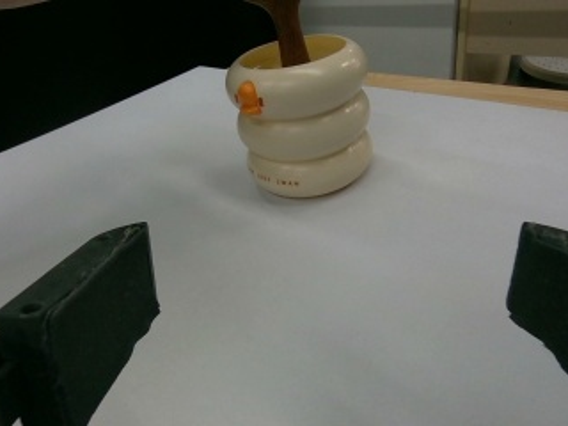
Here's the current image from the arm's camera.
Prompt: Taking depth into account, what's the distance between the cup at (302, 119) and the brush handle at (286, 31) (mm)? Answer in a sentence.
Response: The segment joining the cup at (302, 119) and the brush handle at (286, 31) has a length of 66 mm.

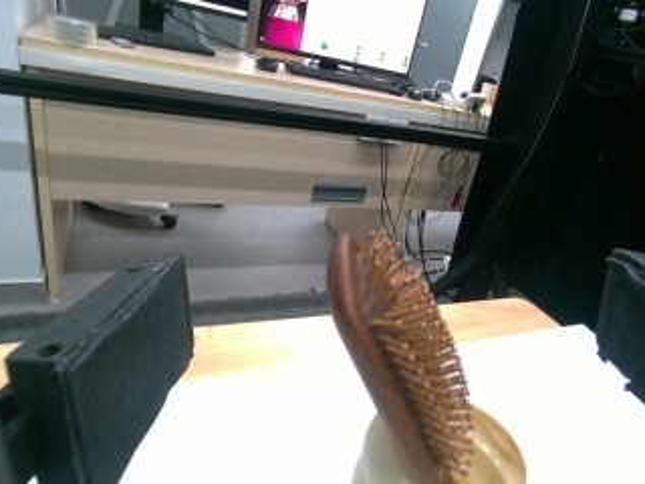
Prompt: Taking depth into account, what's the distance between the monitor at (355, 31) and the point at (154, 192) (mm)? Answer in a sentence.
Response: The segment joining the monitor at (355, 31) and the point at (154, 192) has a length of 935 mm.

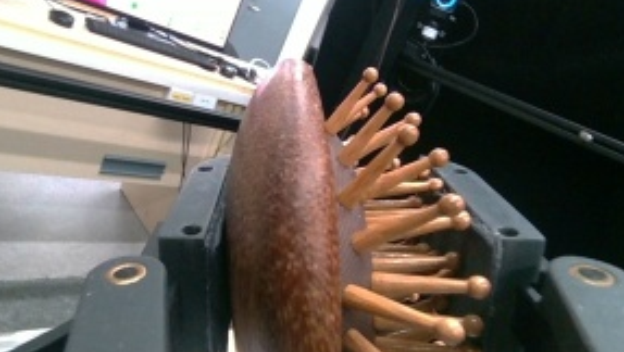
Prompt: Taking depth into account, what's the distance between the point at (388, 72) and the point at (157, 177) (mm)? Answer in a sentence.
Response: The segment joining the point at (388, 72) and the point at (157, 177) has a length of 821 mm.

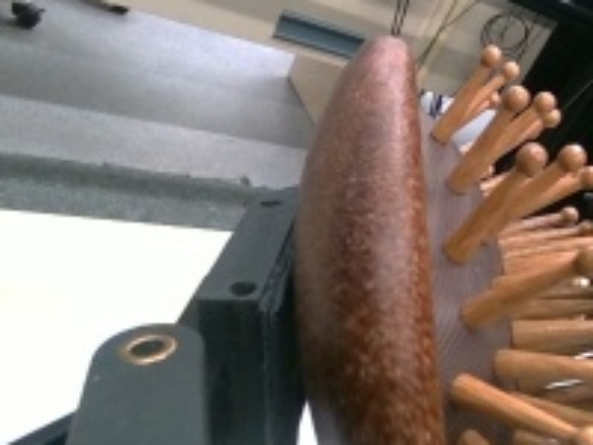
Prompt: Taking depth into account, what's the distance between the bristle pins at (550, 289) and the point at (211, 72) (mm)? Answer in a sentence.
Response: The segment joining the bristle pins at (550, 289) and the point at (211, 72) has a length of 1893 mm.

